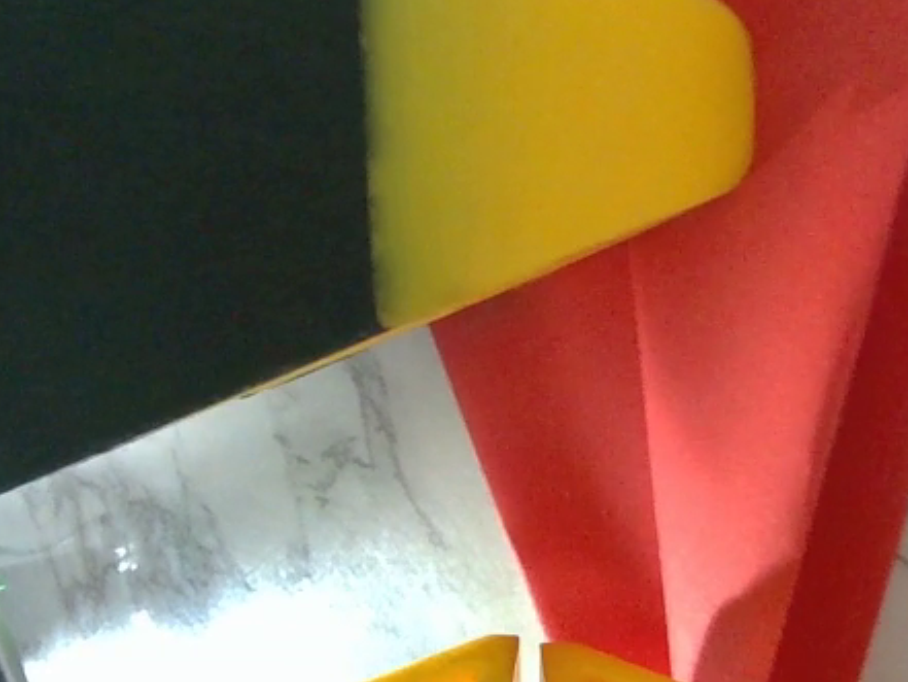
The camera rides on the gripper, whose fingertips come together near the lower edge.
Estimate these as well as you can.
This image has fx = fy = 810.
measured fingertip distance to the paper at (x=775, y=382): 1.7 inches
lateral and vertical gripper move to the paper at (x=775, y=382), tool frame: right by 1.0 inches; up by 1.3 inches
